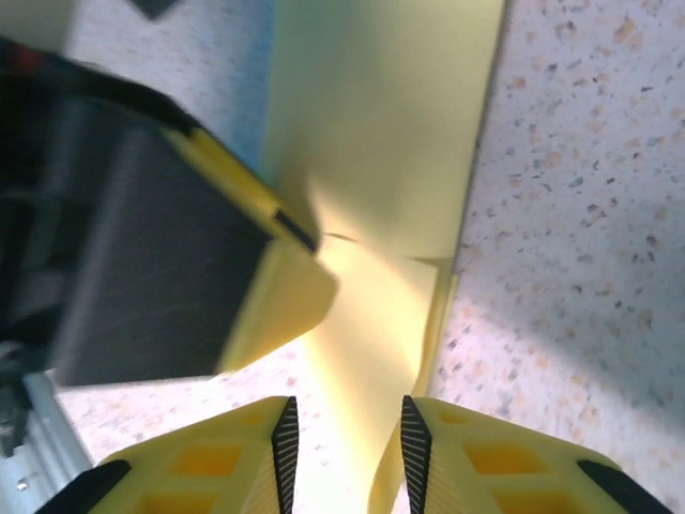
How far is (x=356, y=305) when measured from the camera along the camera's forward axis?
15.4cm

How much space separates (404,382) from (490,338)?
0.035 meters

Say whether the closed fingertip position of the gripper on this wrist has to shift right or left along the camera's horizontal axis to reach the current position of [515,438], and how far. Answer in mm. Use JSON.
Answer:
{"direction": "right", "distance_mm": 27}

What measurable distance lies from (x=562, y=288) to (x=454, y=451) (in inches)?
2.72

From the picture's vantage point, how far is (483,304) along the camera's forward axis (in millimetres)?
127

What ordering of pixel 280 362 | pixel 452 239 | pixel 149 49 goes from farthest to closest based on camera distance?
pixel 149 49, pixel 280 362, pixel 452 239

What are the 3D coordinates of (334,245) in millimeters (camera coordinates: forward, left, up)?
(159, 4, 6)

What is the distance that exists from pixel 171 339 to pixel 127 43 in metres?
0.226

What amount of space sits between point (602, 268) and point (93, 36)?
0.313 metres

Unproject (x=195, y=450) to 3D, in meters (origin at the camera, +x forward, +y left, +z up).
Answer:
(0.069, 0.025, -0.031)

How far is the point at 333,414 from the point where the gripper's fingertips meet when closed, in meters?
0.075

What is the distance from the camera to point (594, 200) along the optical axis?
10.9 cm

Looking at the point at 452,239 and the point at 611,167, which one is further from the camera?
the point at 452,239

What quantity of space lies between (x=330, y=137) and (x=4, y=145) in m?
0.099

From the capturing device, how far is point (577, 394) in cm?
11.3

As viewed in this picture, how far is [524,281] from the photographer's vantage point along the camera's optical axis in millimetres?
120

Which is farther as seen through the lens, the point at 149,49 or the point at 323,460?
the point at 149,49

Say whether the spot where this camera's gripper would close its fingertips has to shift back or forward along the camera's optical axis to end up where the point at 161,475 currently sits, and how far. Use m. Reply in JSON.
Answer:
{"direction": "back", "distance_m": 0.034}

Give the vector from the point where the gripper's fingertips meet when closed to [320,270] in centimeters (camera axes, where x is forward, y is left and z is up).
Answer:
(2.0, 0.8, 3.2)

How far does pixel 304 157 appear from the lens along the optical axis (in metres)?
0.166

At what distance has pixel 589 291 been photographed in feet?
0.363

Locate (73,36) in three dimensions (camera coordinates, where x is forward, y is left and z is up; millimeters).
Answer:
(282, 184, 152)

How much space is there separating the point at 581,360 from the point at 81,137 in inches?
5.11

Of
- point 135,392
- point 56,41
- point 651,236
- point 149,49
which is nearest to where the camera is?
point 651,236

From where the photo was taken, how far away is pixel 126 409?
25.8cm

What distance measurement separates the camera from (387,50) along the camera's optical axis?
14.3cm

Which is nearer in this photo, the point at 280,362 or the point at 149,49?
the point at 280,362
